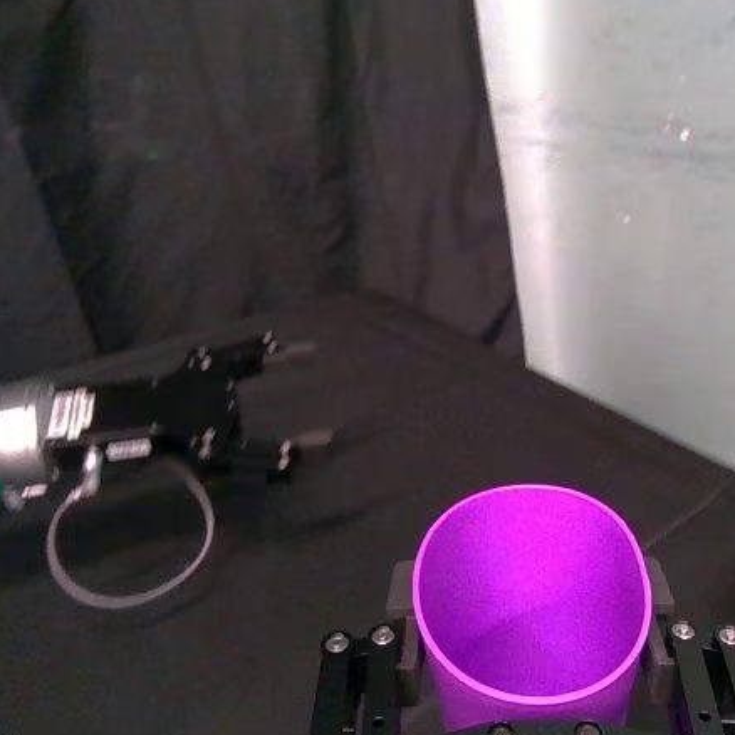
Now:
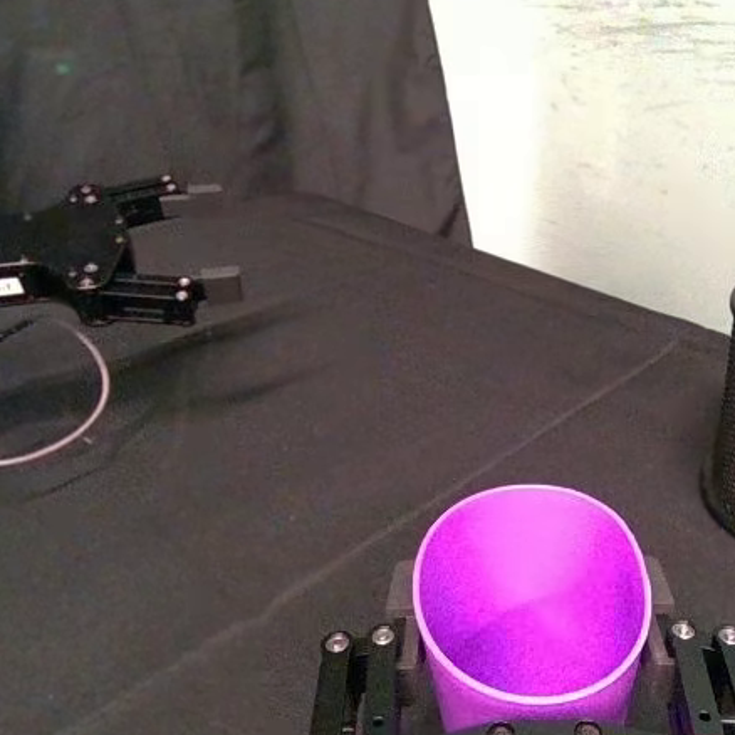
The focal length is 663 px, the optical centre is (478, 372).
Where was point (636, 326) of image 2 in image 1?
[682, 469]
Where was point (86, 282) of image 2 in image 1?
[204, 451]
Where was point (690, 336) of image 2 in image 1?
[733, 488]
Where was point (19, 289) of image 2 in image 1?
[148, 448]
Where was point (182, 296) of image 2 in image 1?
[282, 464]
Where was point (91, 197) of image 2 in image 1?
[206, 360]
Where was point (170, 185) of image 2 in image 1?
[271, 345]
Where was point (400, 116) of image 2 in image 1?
[461, 220]
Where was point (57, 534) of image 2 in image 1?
[166, 667]
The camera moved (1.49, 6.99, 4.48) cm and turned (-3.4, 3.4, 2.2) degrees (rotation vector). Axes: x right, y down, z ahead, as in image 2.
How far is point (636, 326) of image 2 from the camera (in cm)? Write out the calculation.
Match in image 1: (682, 469)
Lens distortion: small
Without the rotation = (682, 469) rotated by (3.4, -3.4, -2.2) degrees = (641, 421)
Disparity in y = 421 − 326 = 95 px
Pixels from centre = 421 − 372 = 49 px
Depth = (focal length × move down − pixels from centre × move ahead) / disparity = (663 × 6.99 − 49 × 4.48) / 95 = (4634.37 − 219.52) / 95 = 4414.85 / 95 = 46.5 cm
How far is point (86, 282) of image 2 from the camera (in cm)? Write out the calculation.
Match in image 1: (204, 451)
Lens distortion: small
Without the rotation = (204, 451) rotated by (3.4, -3.4, -2.2) degrees = (161, 424)
Disparity in y = 424 − 282 = 142 px
Pixels from centre = 424 − 372 = 52 px
Depth = (focal length × move down − pixels from centre × move ahead) / disparity = (663 × 6.99 − 52 × 4.48) / 142 = (4634.37 − 232.96) / 142 = 4401.41 / 142 = 31.0 cm
